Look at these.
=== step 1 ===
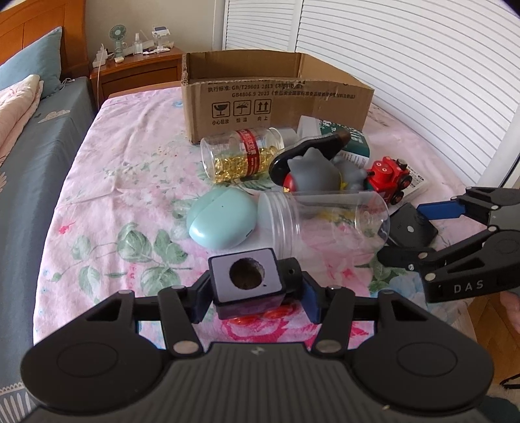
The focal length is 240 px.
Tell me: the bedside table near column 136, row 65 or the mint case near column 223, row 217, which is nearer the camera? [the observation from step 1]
The mint case

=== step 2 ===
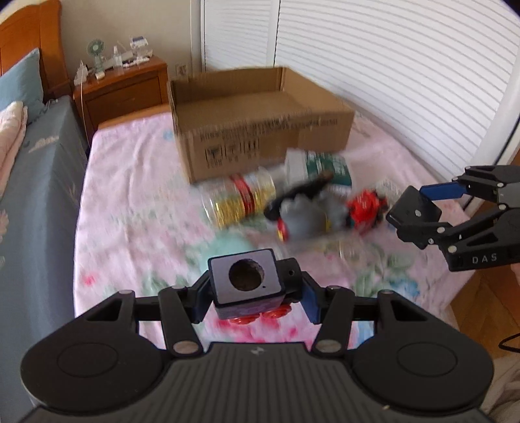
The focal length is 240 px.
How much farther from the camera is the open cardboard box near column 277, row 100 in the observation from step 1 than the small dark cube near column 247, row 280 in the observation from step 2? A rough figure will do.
5 inches

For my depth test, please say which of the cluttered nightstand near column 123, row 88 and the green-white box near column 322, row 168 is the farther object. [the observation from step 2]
The cluttered nightstand

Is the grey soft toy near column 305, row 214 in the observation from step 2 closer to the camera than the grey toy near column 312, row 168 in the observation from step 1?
No

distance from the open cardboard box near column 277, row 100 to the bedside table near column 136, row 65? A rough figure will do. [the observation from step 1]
Roughly 38 inches

